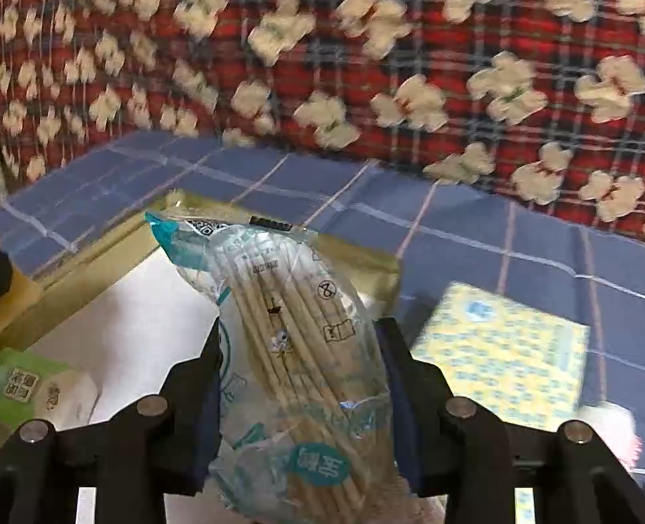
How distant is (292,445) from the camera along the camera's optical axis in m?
0.090

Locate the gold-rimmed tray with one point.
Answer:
(100, 261)

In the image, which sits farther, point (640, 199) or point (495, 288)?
point (640, 199)

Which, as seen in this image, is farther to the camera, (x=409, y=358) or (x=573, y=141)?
(x=573, y=141)

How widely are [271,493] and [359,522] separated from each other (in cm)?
2.2

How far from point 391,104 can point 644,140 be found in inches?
10.86

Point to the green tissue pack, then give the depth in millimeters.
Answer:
(24, 387), 170 millimeters

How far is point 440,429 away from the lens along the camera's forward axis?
3.00 inches

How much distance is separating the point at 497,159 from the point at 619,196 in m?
0.150

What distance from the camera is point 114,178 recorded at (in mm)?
431

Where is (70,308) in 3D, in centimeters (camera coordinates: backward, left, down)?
(-24.5, 17.6, 3.7)

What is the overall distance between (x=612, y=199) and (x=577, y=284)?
0.455 ft

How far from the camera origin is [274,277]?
110mm

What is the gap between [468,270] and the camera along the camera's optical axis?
31.9 cm

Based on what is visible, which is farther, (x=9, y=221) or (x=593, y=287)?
(x=9, y=221)

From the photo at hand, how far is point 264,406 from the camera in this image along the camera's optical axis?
0.095m

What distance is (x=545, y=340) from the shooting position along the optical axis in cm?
18.8

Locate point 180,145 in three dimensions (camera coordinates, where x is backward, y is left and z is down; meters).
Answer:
(-0.508, 0.191, -0.155)

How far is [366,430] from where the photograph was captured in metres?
0.094
